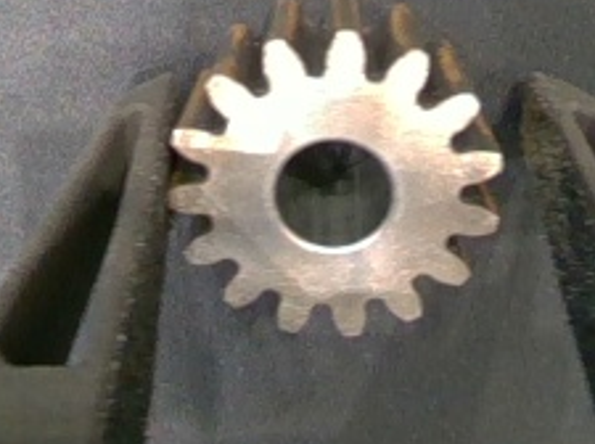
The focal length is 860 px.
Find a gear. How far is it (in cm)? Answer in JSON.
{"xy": [339, 210], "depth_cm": 11.8}
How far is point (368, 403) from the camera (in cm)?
15.0
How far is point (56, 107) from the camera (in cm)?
13.3
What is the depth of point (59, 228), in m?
0.091
